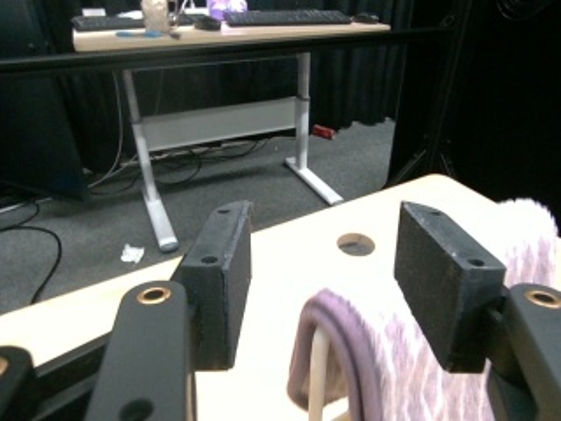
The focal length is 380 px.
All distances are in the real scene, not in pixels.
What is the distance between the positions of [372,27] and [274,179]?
2.804 ft

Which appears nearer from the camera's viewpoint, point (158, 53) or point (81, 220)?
point (158, 53)

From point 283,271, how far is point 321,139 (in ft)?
6.626

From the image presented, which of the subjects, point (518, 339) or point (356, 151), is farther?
point (356, 151)

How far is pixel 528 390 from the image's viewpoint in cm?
6.2

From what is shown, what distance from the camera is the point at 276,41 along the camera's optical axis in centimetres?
105.2

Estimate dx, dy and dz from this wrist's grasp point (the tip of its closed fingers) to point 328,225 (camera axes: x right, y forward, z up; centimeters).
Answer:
(5.5, 41.8, -1.3)

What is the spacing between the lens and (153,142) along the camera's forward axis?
162.0 centimetres

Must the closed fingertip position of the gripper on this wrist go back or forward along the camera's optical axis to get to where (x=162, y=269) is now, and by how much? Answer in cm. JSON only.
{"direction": "forward", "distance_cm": 34.4}

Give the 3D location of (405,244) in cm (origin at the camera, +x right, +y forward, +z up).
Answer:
(3.4, 10.2, -0.9)

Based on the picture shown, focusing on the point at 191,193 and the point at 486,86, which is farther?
the point at 191,193

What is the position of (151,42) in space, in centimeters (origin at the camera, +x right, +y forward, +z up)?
(-34.2, 101.1, 44.4)

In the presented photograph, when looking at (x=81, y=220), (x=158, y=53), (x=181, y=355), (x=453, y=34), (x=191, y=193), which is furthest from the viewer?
(x=191, y=193)

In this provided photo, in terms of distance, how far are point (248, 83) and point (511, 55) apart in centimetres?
121.5

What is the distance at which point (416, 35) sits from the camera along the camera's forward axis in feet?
4.082

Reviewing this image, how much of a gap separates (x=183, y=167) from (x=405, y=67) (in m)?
1.199

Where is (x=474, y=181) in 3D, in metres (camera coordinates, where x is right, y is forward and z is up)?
(0.769, 1.492, 0.115)

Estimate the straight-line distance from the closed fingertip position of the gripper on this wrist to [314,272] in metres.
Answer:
0.346

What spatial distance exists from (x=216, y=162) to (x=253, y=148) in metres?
0.256

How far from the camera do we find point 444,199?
0.582 metres

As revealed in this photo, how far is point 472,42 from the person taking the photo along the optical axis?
1304 mm

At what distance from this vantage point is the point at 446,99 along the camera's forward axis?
4.488ft

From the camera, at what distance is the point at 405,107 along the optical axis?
1451 millimetres

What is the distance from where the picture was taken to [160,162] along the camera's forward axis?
81.28 inches

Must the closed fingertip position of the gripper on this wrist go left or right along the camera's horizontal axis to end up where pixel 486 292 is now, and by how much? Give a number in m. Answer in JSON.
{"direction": "right", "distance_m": 0.028}

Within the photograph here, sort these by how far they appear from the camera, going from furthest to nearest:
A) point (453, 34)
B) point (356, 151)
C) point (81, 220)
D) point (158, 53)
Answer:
point (356, 151) → point (81, 220) → point (453, 34) → point (158, 53)

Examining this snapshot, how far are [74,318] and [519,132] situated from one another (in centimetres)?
141.3
